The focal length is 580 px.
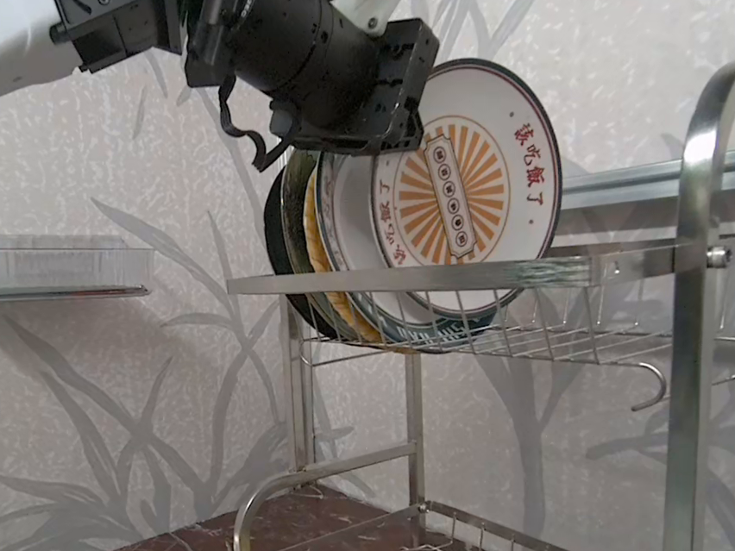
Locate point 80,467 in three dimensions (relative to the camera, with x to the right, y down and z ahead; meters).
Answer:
(-0.403, 0.254, 0.736)

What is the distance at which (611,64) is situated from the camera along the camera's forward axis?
0.690 meters

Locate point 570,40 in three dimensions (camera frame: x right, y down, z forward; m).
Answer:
(0.190, -0.217, 0.716)

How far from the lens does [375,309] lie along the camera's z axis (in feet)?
1.434

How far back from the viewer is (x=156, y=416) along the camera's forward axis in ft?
2.707

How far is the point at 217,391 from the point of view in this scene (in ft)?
2.972

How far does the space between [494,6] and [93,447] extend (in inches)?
28.42

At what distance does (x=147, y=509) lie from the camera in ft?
2.639

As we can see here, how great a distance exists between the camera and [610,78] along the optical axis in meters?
0.692

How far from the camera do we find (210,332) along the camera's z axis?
900 mm

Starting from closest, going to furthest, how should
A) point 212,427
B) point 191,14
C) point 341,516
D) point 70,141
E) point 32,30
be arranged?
point 32,30 → point 191,14 → point 70,141 → point 341,516 → point 212,427

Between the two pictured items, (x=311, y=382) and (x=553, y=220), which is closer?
(x=553, y=220)

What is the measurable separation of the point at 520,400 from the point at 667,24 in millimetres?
370

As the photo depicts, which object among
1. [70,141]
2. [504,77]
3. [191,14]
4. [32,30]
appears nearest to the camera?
[32,30]

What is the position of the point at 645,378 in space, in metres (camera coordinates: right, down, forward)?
(0.262, 0.103, 0.671)

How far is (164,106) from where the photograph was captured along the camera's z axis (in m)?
0.855

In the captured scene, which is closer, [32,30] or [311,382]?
[32,30]

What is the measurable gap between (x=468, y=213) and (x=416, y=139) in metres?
0.076

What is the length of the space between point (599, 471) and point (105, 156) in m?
0.711

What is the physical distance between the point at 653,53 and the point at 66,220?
0.667 metres

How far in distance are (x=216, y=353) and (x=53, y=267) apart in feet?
1.115

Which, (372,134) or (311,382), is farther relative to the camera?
(311,382)

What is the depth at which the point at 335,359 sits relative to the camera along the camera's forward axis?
95.2 centimetres
